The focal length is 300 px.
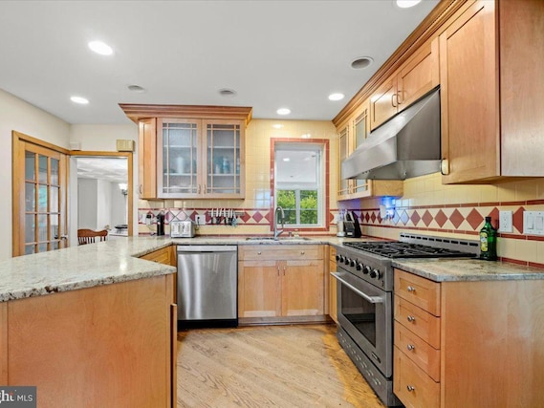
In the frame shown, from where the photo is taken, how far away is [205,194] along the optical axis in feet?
11.4

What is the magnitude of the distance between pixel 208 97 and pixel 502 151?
8.62 feet

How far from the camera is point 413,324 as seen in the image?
5.14ft

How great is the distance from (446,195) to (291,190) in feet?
6.79

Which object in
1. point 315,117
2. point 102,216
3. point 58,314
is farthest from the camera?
point 102,216

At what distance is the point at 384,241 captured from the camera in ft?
9.12

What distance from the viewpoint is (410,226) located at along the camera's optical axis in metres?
2.60

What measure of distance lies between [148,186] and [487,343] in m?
3.30

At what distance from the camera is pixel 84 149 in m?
4.00

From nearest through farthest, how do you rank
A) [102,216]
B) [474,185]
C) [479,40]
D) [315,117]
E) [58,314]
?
[58,314]
[479,40]
[474,185]
[315,117]
[102,216]

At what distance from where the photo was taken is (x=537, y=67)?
53.8 inches

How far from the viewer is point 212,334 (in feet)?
9.58

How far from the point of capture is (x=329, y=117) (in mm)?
3679

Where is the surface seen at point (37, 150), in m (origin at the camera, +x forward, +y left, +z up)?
(3.43, 2.67, 0.61)

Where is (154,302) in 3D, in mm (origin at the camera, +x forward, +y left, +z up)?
(1276, 503, -422)

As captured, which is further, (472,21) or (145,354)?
(472,21)

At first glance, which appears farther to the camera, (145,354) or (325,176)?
(325,176)

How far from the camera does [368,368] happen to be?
6.59 ft

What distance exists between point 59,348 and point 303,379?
1.63 meters

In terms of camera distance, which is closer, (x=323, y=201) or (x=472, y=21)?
(x=472, y=21)

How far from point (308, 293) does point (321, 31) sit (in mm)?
2395

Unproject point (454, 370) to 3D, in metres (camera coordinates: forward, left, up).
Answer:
(1.36, -0.85, -0.77)

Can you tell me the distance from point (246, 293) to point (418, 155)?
7.00 feet
